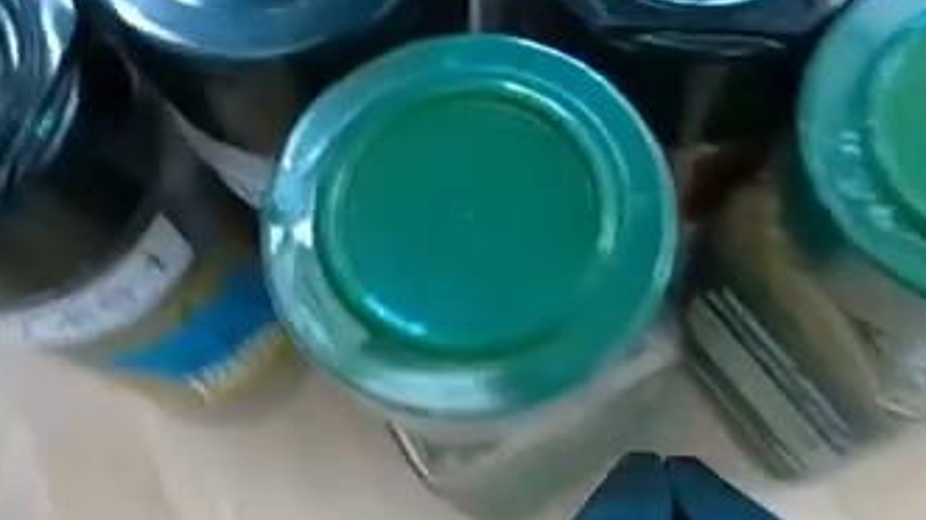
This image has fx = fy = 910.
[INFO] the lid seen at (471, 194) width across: 0.042 m
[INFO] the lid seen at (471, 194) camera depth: 0.095 m
